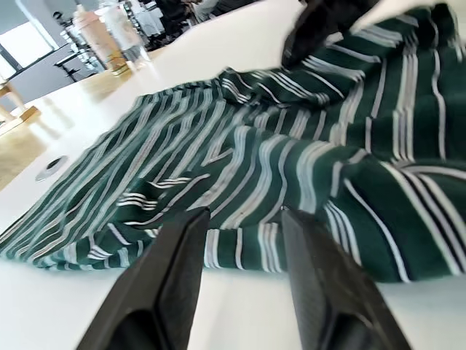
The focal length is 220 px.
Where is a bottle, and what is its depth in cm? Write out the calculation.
Location: (119, 25)
Edge pixels: (114, 37), (132, 26)
Size in the image = √((132 - 114)² + (37 - 26)²) = 21 px
Physical size ≈ 6.2 cm
Distance = focal length · physical size / size in the image = 220 · 6.2 / 21 = 65.0 cm
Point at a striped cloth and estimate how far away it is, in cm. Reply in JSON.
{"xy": [350, 138], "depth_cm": 16.7}
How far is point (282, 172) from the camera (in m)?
0.154
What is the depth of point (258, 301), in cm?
12.5
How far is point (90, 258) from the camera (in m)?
0.179
